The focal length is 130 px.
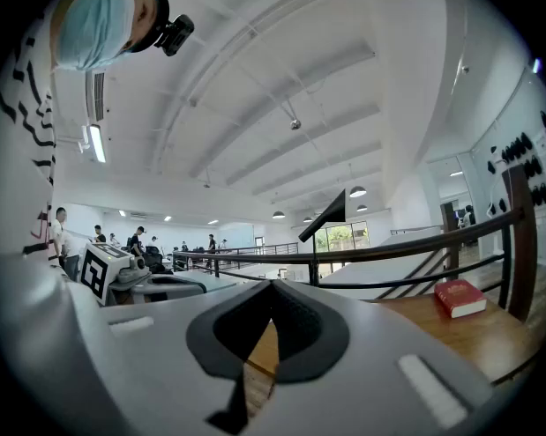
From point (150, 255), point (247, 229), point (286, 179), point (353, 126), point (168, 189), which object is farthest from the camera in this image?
point (247, 229)

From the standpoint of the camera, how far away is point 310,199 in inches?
255.44

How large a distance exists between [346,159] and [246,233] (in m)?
5.343

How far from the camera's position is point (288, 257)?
3.436ft

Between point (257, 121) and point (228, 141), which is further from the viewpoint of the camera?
point (228, 141)

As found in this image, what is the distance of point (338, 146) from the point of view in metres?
3.606

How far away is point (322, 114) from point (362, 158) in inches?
96.37

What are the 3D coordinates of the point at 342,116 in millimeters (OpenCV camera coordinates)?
(1728, -2491, 2574)

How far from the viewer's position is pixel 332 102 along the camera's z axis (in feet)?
7.179

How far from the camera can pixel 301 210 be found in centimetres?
710.3

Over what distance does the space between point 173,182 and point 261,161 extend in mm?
3174

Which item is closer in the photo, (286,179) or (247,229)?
(286,179)

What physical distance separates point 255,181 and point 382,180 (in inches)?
219.11

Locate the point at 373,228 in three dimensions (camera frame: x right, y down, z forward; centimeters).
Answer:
(462.6, 51.0, 529.3)

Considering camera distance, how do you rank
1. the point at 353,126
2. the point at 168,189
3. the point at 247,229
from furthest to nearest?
the point at 247,229 → the point at 168,189 → the point at 353,126

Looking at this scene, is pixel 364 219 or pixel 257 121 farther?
pixel 364 219

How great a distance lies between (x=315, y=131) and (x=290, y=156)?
1.125 m

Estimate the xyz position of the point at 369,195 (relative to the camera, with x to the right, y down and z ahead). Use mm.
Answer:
(4579, -1070, 5495)

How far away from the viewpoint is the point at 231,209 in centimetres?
553.2

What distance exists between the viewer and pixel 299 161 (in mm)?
4316

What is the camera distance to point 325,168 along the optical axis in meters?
4.524

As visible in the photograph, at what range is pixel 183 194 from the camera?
4.194 meters

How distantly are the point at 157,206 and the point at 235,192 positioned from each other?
3.149 metres
